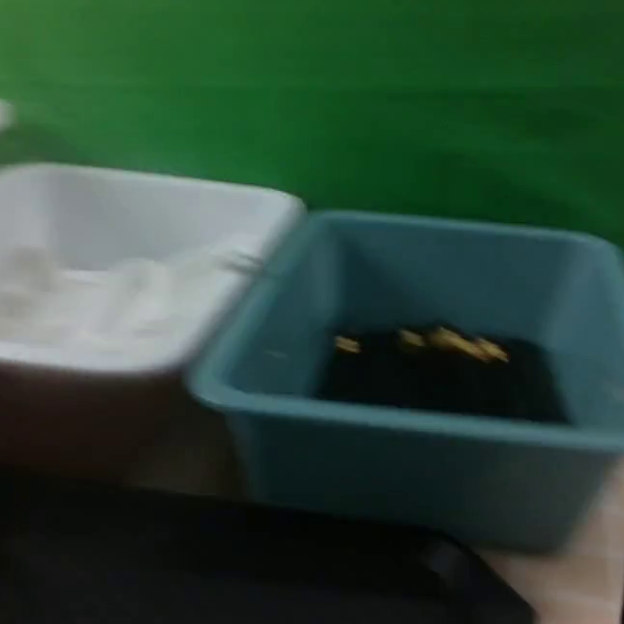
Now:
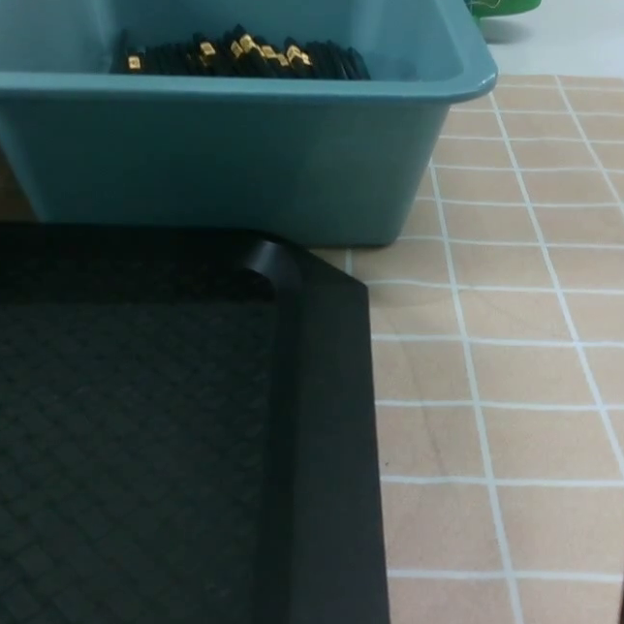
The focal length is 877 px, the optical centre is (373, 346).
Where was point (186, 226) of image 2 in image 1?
[378, 519]
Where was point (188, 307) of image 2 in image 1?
[372, 602]
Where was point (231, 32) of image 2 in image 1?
[432, 320]
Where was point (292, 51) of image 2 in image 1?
[489, 348]
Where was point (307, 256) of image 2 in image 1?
[479, 564]
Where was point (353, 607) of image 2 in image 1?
out of view
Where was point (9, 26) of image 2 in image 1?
[258, 335]
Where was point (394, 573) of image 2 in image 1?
out of view
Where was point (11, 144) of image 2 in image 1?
[248, 444]
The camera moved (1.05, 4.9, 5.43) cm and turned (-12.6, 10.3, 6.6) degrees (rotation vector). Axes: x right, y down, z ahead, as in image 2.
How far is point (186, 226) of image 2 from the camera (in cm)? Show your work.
Match in image 1: (378, 519)
Lens distortion: small
Corrected for the turn = (378, 519) rotated by (12.6, -10.3, -6.6) degrees = (229, 332)
Disparity in y = 332 - 226 = 106 px
Pixels from centre = 332 - 346 = -14 px
Depth = (focal length · move down - pixels from centre · move ahead) / disparity = (877 · 4.9 - (-14) · 5.43) / 106 = (4297.3 - (-76.02)) / 106 = 4373.32 / 106 = 41.3 cm
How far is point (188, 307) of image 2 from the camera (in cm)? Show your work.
Match in image 1: (372, 602)
Lens distortion: small
Corrected for the turn = (372, 602) rotated by (12.6, -10.3, -6.6) degrees = (233, 412)
Disparity in y = 412 - 307 = 105 px
Pixels from centre = 412 - 346 = 66 px
Depth = (focal length · move down - pixels from centre · move ahead) / disparity = (877 · 4.9 - 66 · 5.43) / 105 = (4297.3 - 358.38) / 105 = 3938.92 / 105 = 37.5 cm
